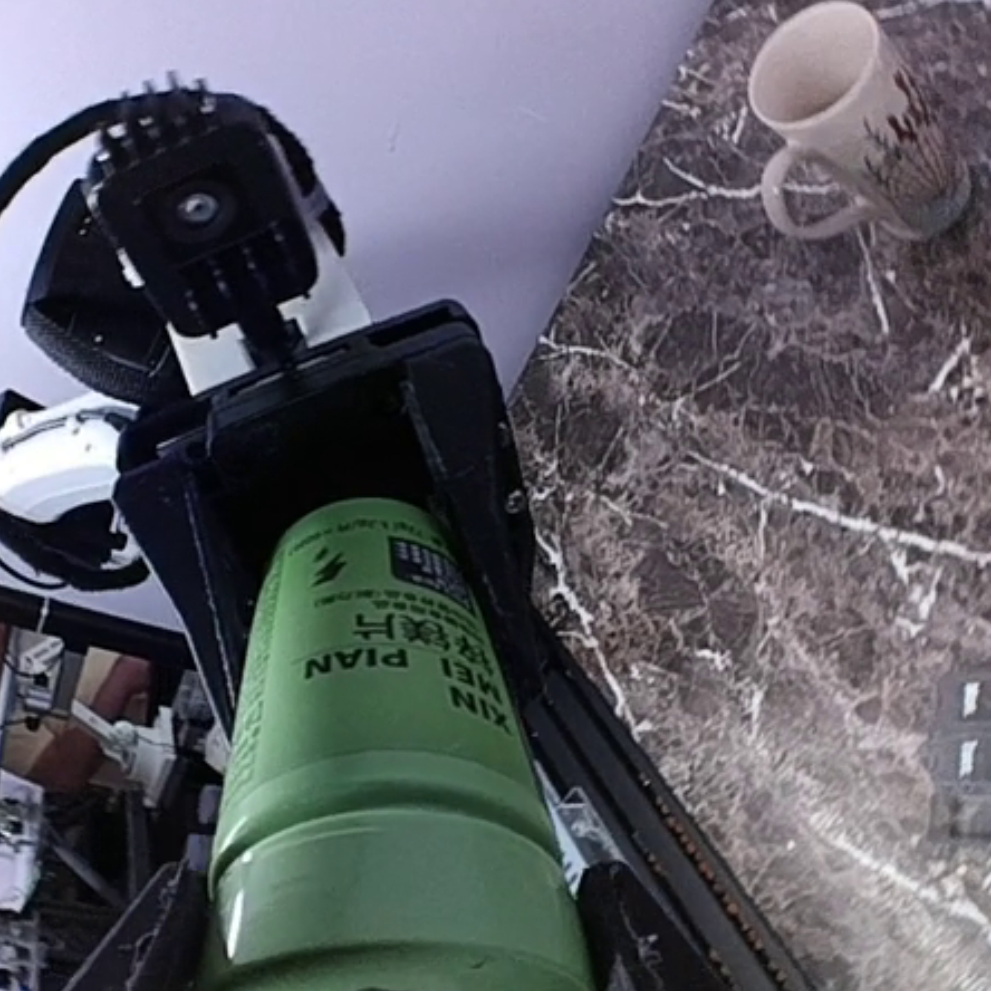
What about the cream mug at (855,117), within 100 centimeters of the jaw tips? Yes or no?
Yes.

